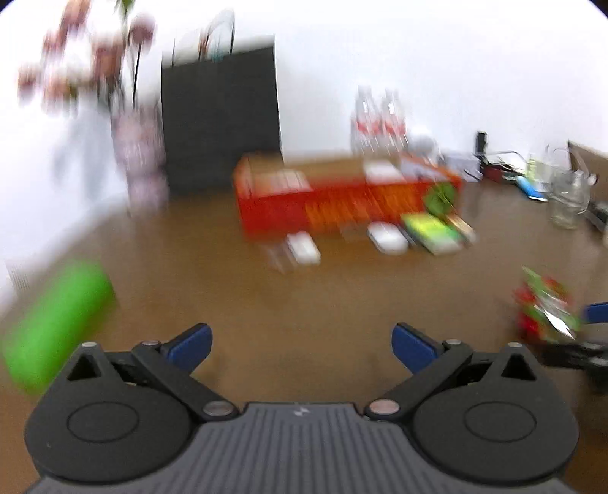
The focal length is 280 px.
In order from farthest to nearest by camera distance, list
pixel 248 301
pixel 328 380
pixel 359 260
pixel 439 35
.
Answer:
1. pixel 439 35
2. pixel 359 260
3. pixel 248 301
4. pixel 328 380

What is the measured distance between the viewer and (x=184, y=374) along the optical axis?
2.92 inches

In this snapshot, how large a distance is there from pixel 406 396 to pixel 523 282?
29.3 cm

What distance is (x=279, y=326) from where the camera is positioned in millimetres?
231

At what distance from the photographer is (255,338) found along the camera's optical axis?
0.718ft

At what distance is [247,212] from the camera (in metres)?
0.359

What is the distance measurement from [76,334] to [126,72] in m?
0.543

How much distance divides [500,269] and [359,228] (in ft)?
0.654

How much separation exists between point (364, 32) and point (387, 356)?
0.727 meters

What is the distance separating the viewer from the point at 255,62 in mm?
478

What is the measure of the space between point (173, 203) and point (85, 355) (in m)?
0.571

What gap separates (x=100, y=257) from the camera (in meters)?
0.370

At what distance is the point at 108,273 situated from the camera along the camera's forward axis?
324mm

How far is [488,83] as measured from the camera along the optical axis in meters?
0.600

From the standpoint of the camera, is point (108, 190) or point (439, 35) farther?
point (108, 190)

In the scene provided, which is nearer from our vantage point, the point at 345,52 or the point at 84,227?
the point at 84,227

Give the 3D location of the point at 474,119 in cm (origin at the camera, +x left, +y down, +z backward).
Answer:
(-50.5, -40.4, -65.9)

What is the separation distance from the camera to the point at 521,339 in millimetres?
184

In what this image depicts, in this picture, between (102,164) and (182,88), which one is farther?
(102,164)

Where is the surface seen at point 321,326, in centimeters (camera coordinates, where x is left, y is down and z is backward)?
(-1.4, 5.7, -22.9)

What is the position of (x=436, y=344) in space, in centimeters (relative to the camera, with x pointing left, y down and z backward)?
(-5.4, 3.6, -10.3)

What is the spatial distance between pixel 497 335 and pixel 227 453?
9.23 inches

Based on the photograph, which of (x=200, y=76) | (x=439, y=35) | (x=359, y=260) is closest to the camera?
(x=359, y=260)
